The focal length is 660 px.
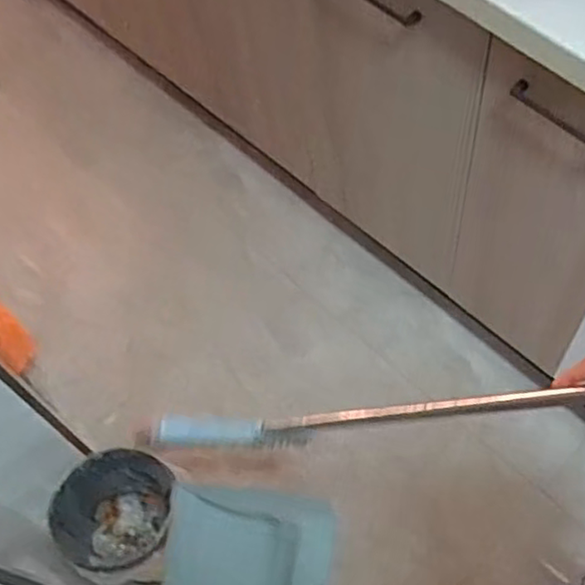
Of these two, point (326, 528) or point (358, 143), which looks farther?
point (358, 143)

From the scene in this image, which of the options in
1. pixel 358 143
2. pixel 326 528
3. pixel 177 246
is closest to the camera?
pixel 326 528

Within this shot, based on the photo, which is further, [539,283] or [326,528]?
[539,283]

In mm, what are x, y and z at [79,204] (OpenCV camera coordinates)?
(-547, -215, 1972)

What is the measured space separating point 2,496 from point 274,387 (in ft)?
1.911

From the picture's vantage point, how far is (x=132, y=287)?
172.6 cm

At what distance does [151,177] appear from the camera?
200.3 centimetres

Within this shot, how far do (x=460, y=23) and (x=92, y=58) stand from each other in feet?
5.277

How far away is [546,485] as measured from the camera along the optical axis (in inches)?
51.62

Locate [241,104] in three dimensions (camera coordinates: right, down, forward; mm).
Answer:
(-97, -403, 1595)

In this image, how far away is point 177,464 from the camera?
1264mm

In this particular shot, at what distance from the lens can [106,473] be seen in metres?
1.237

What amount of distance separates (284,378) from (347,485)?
13.43 inches

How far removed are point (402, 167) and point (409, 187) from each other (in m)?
0.049

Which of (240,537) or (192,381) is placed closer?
(240,537)

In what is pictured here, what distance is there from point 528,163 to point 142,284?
0.995 metres

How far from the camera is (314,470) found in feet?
4.373

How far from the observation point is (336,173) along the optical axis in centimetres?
148.5

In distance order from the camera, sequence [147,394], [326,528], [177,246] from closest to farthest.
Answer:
[326,528] → [147,394] → [177,246]

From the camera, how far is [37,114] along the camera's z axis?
2.360m

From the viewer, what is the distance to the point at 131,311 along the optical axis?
1.676m

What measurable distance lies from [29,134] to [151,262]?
0.835 m

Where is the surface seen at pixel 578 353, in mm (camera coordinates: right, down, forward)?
(520, 107, 1127)
